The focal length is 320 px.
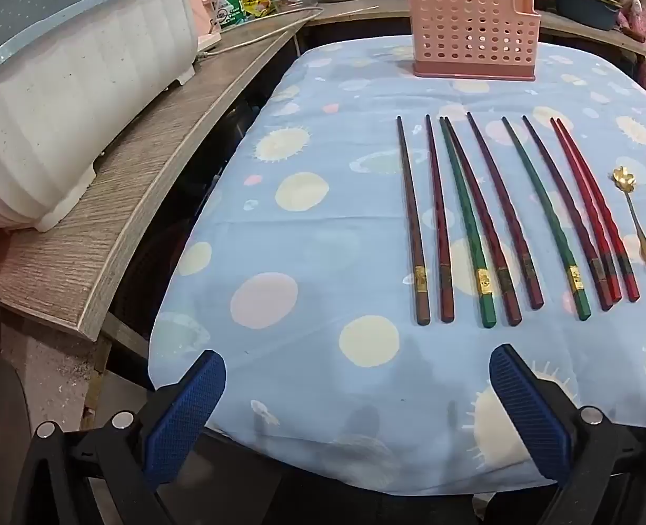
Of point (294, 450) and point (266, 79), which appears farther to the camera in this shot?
point (266, 79)

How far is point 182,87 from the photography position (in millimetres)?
383

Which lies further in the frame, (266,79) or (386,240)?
(266,79)

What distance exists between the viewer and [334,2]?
0.754 m

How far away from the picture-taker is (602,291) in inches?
6.22

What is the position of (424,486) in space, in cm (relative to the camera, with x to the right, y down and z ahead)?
(5.1, 12.0, 13.6)

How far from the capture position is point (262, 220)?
270mm

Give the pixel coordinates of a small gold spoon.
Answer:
(636, 218)

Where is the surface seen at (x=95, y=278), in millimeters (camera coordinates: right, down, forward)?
(-156, 12, 181)

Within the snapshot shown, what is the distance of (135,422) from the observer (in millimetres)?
68

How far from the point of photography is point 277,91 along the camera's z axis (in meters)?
0.437

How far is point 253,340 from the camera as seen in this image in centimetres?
20.5

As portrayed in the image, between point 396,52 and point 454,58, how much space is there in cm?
15.0

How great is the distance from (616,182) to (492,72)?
24.2 centimetres

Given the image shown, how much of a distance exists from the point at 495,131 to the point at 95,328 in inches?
15.31

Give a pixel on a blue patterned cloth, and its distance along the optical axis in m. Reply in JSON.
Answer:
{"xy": [312, 239], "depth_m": 0.246}

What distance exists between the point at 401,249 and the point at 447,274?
1.50 inches

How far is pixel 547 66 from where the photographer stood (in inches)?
14.47

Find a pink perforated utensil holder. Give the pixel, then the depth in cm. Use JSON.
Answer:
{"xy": [473, 37], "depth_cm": 31.6}

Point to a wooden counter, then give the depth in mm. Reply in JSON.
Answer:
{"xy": [143, 187], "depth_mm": 231}

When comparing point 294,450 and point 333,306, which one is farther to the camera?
point 333,306
